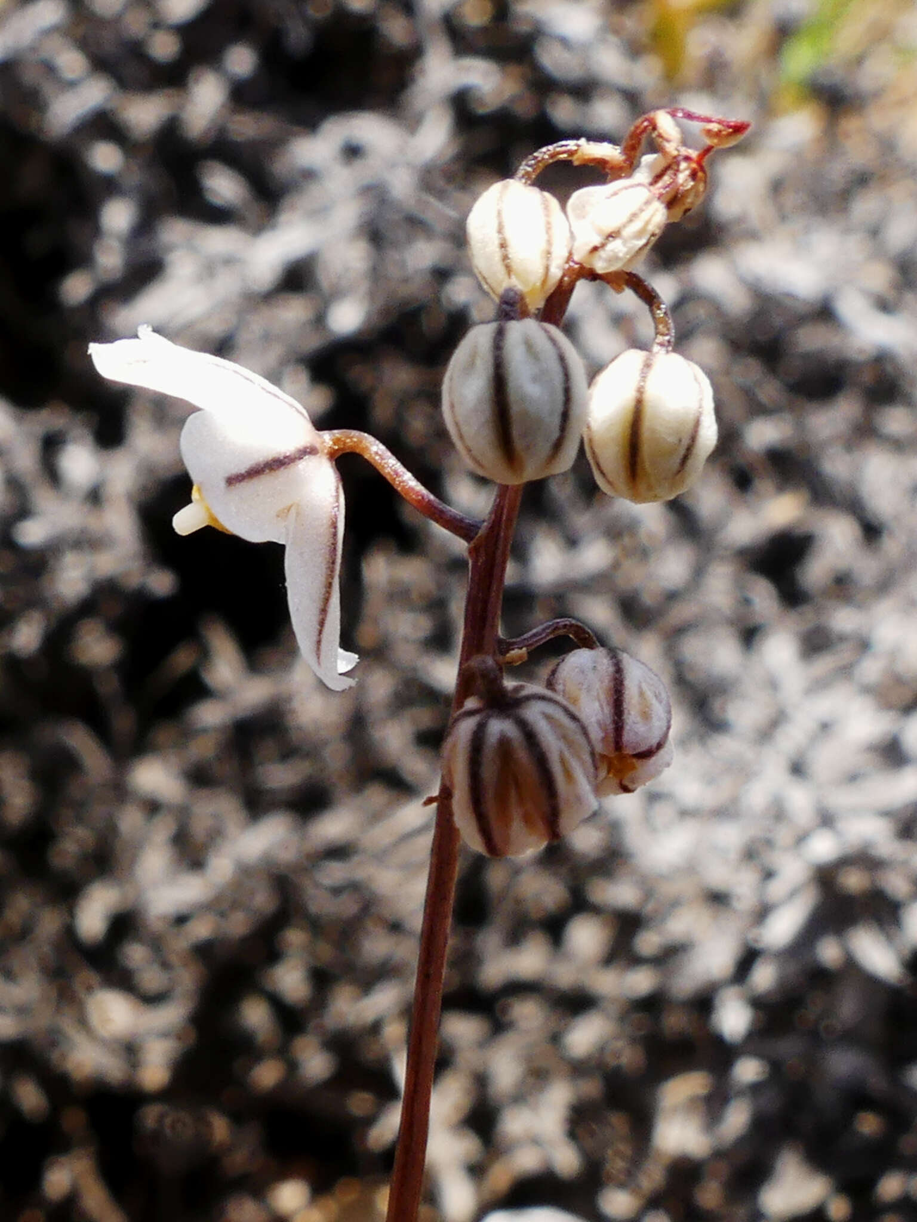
(1) depth from camera for the bud cluster at column 542, row 367
Give it in millimetres.
Solution: 71 mm
(2) How far from the camera would you say the reddish brown stem at column 400, row 480 is, in millimetres?
Solution: 77 mm
(3) Distance between the reddish brown stem at column 400, row 480 and the spot at pixel column 260, row 440 please
Give it in millimetres.
Solution: 7 mm
(4) What's the camera's distance to the flower petal at column 317, row 577, in millimetres?
Solution: 81 mm
(5) Checking: how far is the flower petal at column 317, row 577 from the bud cluster at column 542, row 367, in millimetres?
Solution: 16 mm
(6) distance from camera to the open white flower at column 253, row 478, in millimetres?
Solution: 80 mm
(7) Camera-to-spot at pixel column 539, row 258 range, in millimetres?
Solution: 74 mm
